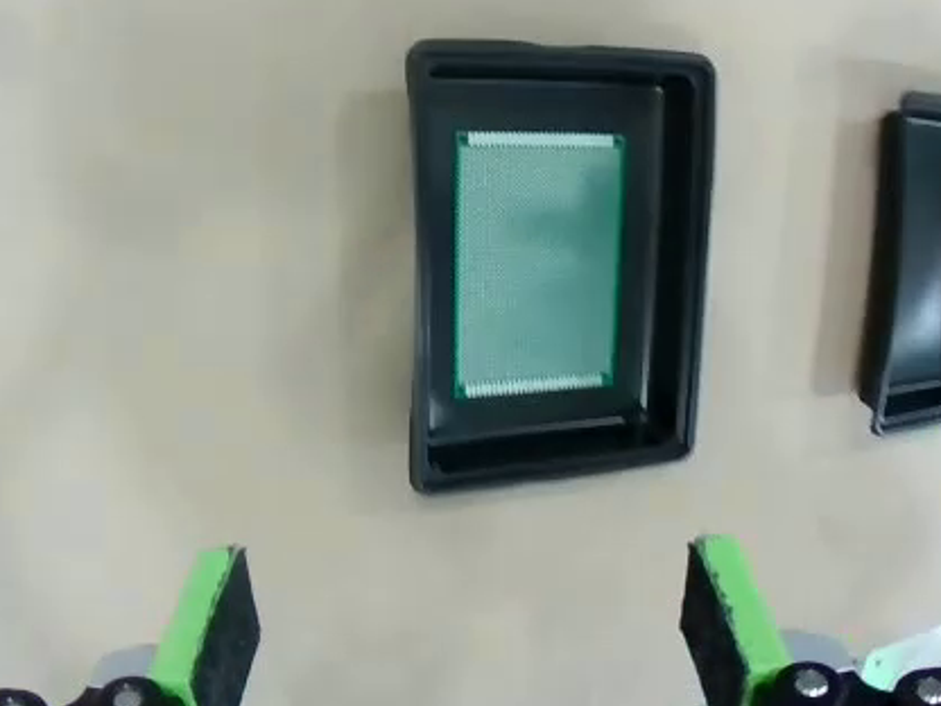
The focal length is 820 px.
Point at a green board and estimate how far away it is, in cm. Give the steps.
Location: (539, 261)
Edge pixels: (534, 394), (541, 131)
Apparent span = sqrt((541 - 534)^2 + (394 - 131)^2) = 263 px
Actual span ≈ 12.2 cm
Distance from the camera = focal length * actual span / apparent span = 820 * 12.2 / 263 = 38.0 cm
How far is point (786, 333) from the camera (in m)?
0.420
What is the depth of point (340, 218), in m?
0.342
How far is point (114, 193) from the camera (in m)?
0.313
